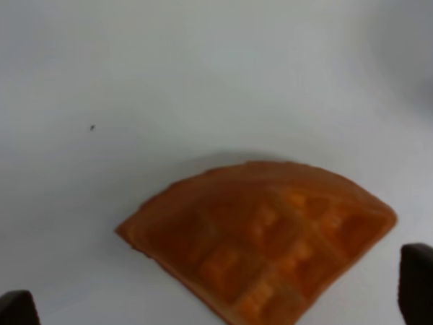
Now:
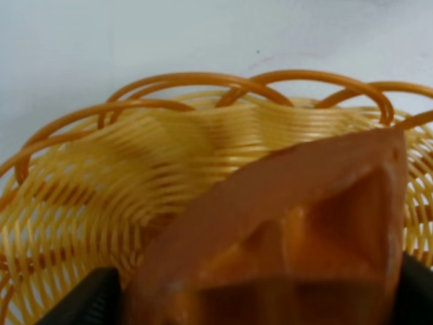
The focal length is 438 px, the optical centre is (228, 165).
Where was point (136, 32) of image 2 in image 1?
out of view
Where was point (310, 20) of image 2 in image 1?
out of view
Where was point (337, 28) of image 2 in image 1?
out of view
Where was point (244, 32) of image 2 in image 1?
out of view
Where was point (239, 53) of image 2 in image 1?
out of view
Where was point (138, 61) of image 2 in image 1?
out of view
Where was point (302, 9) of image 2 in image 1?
out of view
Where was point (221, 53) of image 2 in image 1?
out of view
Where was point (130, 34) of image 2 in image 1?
out of view
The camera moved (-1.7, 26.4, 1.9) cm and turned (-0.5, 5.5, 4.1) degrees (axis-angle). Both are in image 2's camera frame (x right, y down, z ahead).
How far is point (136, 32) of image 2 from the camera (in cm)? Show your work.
Match in image 1: out of view, so can't triangulate
Depth by eye ≈ 15.3 cm
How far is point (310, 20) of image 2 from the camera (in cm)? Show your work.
Match in image 1: out of view, so can't triangulate
Depth by eye ≈ 16.4 cm
